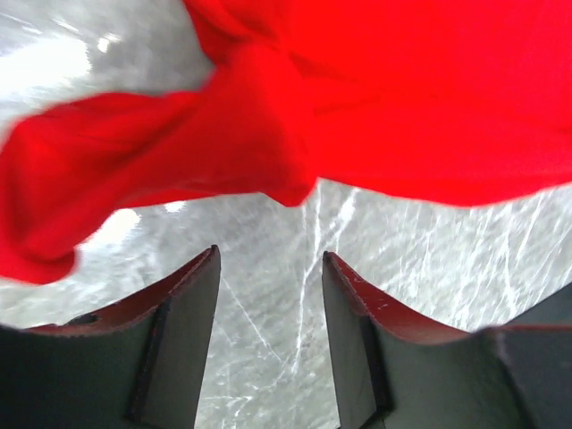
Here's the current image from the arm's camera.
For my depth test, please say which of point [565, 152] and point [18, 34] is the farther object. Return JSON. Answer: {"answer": "point [565, 152]"}
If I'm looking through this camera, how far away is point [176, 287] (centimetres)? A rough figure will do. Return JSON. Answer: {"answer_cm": 10}
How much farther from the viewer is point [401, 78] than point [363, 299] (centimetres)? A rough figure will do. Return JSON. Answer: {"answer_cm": 16}
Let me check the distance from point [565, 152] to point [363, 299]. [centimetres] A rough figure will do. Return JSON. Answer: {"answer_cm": 36}
